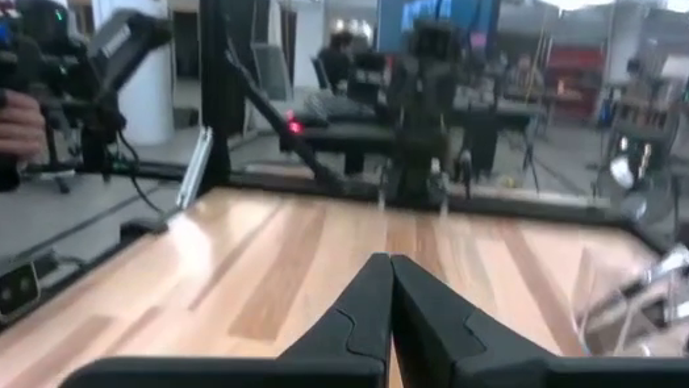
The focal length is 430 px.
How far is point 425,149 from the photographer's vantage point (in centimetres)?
72.3

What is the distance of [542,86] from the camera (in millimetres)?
4050

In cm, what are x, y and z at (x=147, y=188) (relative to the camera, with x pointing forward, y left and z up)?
(75.2, 34.5, 0.9)

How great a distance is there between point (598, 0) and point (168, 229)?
4384 mm

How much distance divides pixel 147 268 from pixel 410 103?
0.36 meters

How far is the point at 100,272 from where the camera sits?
46.6cm

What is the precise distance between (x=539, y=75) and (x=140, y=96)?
365.1 cm

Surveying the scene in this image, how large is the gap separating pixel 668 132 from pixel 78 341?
4558 mm

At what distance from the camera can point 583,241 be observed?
65.4cm

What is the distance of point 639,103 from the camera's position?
377.0 centimetres

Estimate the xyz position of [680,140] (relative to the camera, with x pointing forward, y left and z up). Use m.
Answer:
(3.620, -2.882, 0.462)

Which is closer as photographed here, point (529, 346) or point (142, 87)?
point (529, 346)

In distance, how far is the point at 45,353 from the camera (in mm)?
343

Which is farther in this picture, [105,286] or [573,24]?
[573,24]

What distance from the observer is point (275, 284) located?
1.541 feet

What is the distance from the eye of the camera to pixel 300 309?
42.9 cm

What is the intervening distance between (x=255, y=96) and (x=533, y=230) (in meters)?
0.50

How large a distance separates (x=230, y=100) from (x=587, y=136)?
4.08m

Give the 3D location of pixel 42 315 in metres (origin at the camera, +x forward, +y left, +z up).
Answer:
(0.388, 0.276, -0.111)

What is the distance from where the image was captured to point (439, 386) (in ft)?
0.21

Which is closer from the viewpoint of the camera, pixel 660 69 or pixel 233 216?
pixel 233 216

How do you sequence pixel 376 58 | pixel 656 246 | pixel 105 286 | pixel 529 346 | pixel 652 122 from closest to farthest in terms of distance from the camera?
1. pixel 529 346
2. pixel 105 286
3. pixel 376 58
4. pixel 656 246
5. pixel 652 122

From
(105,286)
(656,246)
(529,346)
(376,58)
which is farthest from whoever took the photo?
(656,246)
